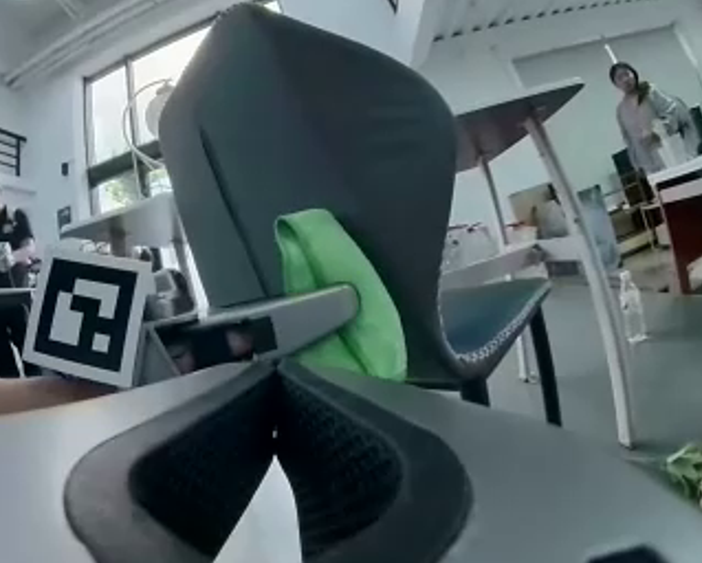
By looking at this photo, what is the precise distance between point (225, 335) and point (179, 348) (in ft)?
0.086

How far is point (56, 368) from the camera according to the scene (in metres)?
0.129

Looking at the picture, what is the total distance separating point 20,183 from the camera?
3.244 meters

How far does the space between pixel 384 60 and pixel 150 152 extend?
15.500 ft

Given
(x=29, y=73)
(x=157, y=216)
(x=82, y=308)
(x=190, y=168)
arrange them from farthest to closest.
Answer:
(x=29, y=73)
(x=157, y=216)
(x=190, y=168)
(x=82, y=308)

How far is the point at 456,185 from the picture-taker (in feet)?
11.570

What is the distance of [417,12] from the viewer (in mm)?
2417

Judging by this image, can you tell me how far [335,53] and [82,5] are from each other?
618.7 centimetres

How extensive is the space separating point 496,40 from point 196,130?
4432 millimetres

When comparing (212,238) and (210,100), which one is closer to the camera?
(210,100)

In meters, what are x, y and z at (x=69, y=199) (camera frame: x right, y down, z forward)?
(-3.940, -0.992, 3.542)

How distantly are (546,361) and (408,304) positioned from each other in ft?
1.512

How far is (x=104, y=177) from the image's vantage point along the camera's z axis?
3802 mm

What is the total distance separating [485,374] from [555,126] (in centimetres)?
431.1

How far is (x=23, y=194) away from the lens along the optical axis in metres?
3.335

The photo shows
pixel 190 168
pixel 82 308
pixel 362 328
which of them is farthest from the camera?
pixel 190 168

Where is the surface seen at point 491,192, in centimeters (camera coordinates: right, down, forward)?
(44.9, -26.1, 101.7)

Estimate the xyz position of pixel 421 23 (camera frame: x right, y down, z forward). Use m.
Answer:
(0.765, -2.291, 2.505)

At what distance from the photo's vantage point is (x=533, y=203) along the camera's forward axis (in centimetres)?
349.8

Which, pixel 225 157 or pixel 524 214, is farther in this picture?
pixel 524 214

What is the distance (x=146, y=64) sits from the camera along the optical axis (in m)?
3.766

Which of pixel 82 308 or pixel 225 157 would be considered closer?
pixel 82 308

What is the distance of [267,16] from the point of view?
237 millimetres
